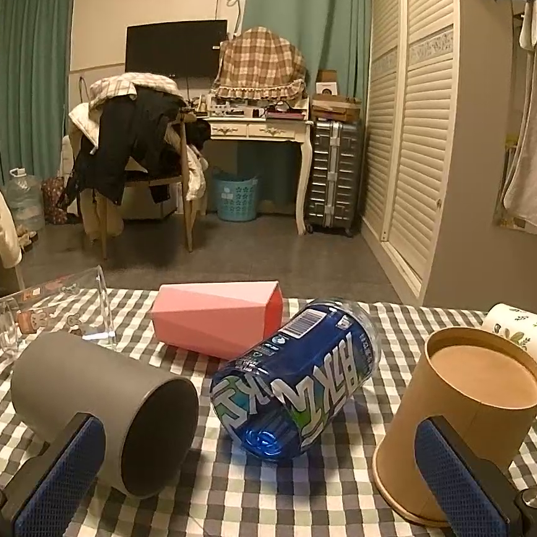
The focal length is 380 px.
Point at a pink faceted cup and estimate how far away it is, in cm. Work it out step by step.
Pixel: (217, 315)
Endpoints: (216, 282), (218, 358)
Size in pixels = √((218 - 216)² + (358 - 282)²) = 76 px
Physical size ≈ 6.0 cm
Depth = focal length · physical size / size in pixels = 380 · 6.0 / 76 = 30.0 cm
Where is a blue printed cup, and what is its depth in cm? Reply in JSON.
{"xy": [297, 381], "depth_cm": 19.6}
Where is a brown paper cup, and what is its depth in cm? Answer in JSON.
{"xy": [465, 417], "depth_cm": 15.2}
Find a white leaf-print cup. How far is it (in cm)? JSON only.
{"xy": [529, 337], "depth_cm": 26.4}
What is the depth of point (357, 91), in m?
2.30
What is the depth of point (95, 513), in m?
0.18
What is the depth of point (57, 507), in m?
0.07
